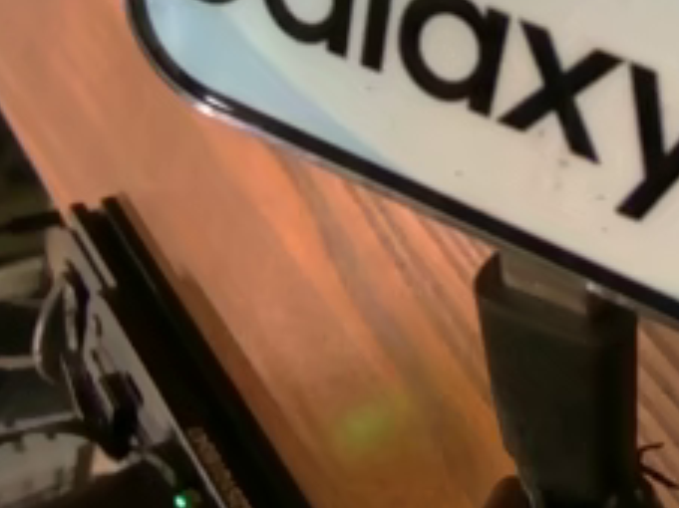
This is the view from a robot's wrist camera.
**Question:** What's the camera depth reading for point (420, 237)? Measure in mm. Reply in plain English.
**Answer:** Its depth is about 272 mm.

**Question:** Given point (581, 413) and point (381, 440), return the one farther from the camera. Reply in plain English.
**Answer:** The more distant is point (381, 440).

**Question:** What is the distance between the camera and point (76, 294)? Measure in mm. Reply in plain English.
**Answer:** 446 mm.

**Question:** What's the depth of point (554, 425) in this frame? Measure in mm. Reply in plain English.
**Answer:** The camera is 84 mm from point (554, 425).

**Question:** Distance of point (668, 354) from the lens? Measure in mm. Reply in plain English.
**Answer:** That's 204 mm.

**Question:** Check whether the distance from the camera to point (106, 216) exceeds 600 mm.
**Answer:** No.

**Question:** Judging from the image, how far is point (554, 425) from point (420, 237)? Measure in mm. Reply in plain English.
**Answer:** It comes to 189 mm.

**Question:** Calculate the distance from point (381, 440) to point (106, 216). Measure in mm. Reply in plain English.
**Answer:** 191 mm or so.

